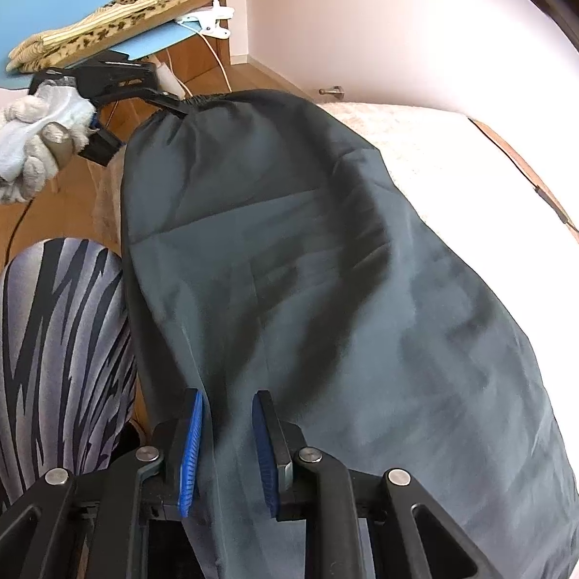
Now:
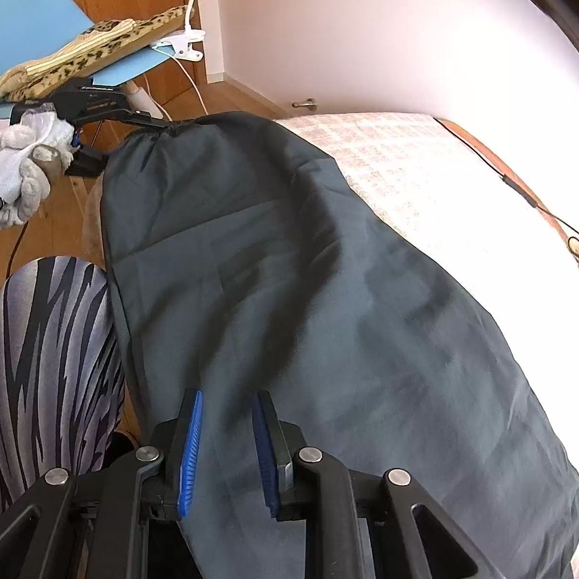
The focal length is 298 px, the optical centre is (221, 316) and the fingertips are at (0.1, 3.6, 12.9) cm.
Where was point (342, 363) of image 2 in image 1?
[383, 381]
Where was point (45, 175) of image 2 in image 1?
[52, 156]
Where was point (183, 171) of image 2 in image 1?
[214, 148]
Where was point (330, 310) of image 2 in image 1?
[373, 320]
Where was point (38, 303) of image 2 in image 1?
[42, 293]
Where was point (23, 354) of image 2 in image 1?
[24, 350]
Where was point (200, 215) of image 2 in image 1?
[231, 198]
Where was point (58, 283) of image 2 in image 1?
[65, 270]
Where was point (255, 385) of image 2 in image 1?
[288, 401]
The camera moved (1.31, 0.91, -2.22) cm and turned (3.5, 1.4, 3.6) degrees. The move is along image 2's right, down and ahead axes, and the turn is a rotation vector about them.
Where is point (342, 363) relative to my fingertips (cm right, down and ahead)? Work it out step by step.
Match in image 1: (383, 381)
Lens distortion: too large to triangulate
Depth by eye ≈ 15.3 cm
Right of the camera ≈ 6.7 cm
Down from the camera ≈ 2.6 cm
Offset = (right, down, depth) - fingertips = (6.7, 2.6, 15.3) - (0.1, 3.6, 12.9) = (6.6, -1.0, 2.4) cm
Would closing now pinch that exact spot? no
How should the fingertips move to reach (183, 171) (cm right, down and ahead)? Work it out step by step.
Match in image 1: (214, 148)
Lens distortion: noticeable, but triangulation still works here
Without the rotation = (214, 148) rotated by (-3.5, -1.4, -3.6) degrees = (197, 172)
Disparity in x = 197 - 183 = 14 px
Pixels from centre = 197 - 221 = -24 px
Depth = (focal length * move right - pixels from centre * move ahead) / disparity = (298 * 1.31 - (-24) * (-2.22)) / 14 = (390.38 - 53.28) / 14 = 337.1 / 14 = 24.1 cm
Right of the camera ≈ -3.4 cm
Down from the camera ≈ -12.8 cm
Offset = (right, down, depth) - fingertips = (-3.4, -12.8, 24.1) - (0.1, 3.6, 12.9) = (-3.5, -16.4, 11.2) cm
Would closing now pinch that exact spot? no
